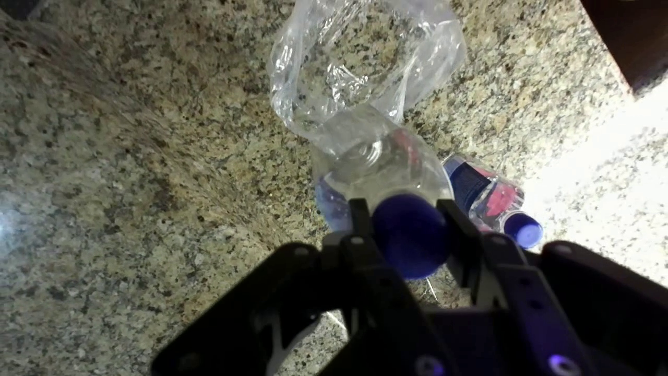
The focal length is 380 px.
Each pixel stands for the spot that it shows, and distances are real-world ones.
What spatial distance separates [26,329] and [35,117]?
248 mm

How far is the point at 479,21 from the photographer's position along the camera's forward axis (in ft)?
1.51

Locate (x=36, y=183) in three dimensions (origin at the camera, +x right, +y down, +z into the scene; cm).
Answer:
(-29.4, -0.5, 37.5)

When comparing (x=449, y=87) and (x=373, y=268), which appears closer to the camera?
(x=373, y=268)

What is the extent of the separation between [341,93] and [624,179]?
42.5 centimetres

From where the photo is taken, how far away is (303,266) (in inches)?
4.46

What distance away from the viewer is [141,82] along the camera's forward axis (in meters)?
0.46

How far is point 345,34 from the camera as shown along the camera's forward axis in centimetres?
45.4

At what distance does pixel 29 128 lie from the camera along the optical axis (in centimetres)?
35.6

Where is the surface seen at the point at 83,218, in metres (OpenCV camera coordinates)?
(-0.258, 0.030, 0.390)

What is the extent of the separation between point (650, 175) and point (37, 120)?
0.75 metres

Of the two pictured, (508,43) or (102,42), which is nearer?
(102,42)

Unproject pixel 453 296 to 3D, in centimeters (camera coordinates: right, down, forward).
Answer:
(18.2, 16.9, 59.8)

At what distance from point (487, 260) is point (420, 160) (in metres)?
0.09

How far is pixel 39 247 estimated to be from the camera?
1.308 ft

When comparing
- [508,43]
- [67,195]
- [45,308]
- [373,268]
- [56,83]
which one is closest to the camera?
[373,268]

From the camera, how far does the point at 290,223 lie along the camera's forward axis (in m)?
0.54

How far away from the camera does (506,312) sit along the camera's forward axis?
9.1 cm

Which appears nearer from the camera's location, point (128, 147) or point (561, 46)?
point (128, 147)

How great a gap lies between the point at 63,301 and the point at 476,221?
0.46 metres

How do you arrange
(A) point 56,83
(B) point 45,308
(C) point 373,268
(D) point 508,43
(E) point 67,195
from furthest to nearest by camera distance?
1. (D) point 508,43
2. (B) point 45,308
3. (E) point 67,195
4. (A) point 56,83
5. (C) point 373,268

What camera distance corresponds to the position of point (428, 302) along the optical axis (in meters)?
0.60

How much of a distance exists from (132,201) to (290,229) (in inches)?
8.35
